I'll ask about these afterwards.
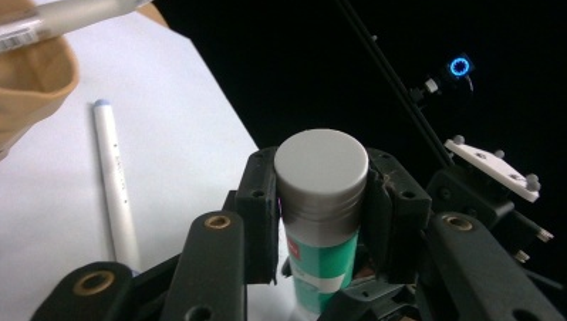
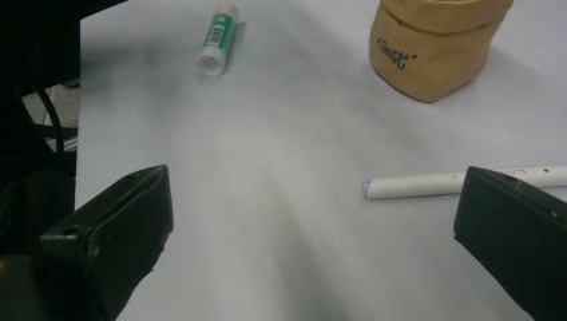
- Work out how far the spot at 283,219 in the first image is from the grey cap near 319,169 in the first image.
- 21 mm.
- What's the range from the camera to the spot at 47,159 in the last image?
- 287 mm.
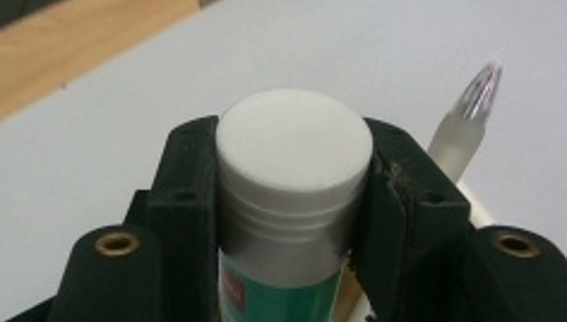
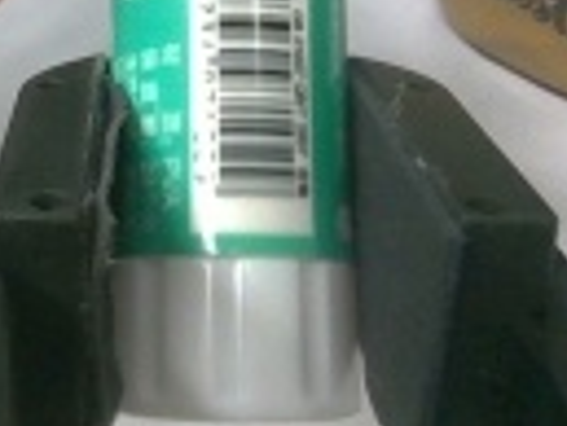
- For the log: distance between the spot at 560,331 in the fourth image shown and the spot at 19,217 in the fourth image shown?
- 38 mm.
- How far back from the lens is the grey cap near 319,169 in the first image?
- 90 mm.
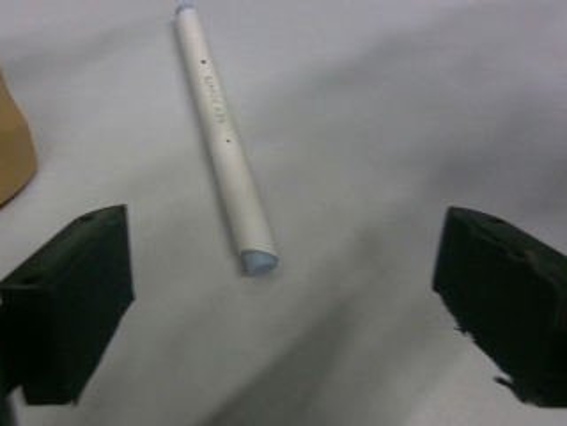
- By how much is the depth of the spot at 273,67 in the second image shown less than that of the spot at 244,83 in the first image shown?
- 846 mm.
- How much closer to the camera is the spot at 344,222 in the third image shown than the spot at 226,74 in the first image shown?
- 1052 mm.
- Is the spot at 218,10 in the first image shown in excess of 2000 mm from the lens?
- No.
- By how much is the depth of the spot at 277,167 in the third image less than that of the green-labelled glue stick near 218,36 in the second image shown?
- 193 mm.
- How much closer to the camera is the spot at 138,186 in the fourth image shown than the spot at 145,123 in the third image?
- 191 mm.
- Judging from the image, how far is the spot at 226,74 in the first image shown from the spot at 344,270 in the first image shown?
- 1114 mm.
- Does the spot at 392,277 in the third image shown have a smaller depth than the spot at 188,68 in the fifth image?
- Yes.
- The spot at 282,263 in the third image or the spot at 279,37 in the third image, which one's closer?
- The spot at 282,263 in the third image.
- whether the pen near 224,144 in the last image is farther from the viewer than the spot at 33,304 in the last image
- Yes.
